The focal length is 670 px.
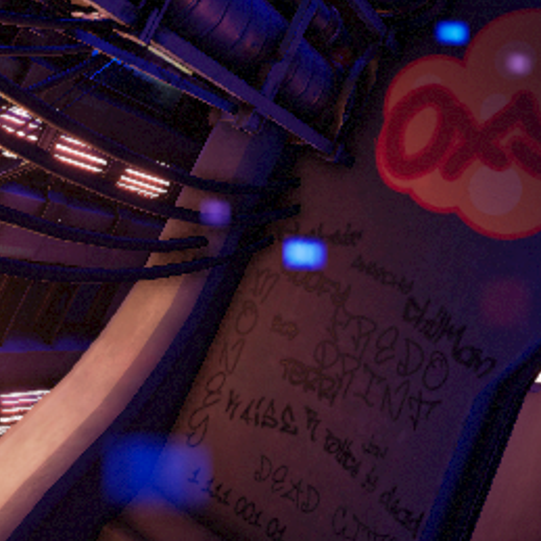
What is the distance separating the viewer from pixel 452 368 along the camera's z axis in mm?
10644

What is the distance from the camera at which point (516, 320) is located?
33.5ft

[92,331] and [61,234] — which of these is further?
[92,331]

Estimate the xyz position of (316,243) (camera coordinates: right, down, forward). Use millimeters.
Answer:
(854, -537, 11902)

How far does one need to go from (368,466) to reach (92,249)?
6.60m

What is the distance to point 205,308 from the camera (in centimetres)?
1148

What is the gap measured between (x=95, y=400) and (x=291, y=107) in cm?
509

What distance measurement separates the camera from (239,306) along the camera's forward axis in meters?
12.5

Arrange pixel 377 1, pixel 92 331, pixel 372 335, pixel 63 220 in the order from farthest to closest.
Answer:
pixel 92 331
pixel 63 220
pixel 372 335
pixel 377 1

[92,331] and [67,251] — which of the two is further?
[92,331]

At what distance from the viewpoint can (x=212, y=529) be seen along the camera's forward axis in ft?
40.4

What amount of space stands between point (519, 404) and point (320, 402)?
5.38 meters

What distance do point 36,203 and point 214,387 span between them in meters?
4.46

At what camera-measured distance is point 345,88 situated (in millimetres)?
10560

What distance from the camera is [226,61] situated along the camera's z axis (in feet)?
27.6

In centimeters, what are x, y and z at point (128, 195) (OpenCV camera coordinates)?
(-163, -97, 836)

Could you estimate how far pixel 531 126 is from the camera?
1028 centimetres

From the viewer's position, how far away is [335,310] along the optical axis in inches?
458

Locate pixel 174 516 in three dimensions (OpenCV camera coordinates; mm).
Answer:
(-1407, 3836, 12513)

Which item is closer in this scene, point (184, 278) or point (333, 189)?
point (184, 278)

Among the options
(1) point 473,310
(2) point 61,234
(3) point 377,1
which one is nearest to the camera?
(2) point 61,234

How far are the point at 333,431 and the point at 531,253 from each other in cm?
426

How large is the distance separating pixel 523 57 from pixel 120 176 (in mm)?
7437
